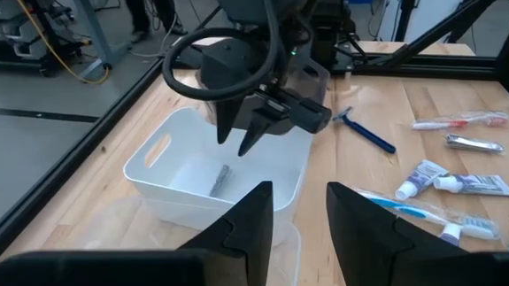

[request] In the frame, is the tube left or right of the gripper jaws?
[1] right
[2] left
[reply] 1
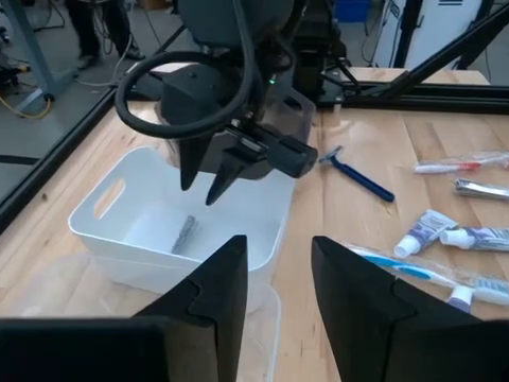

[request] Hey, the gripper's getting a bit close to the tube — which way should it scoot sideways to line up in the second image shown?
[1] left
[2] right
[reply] 2
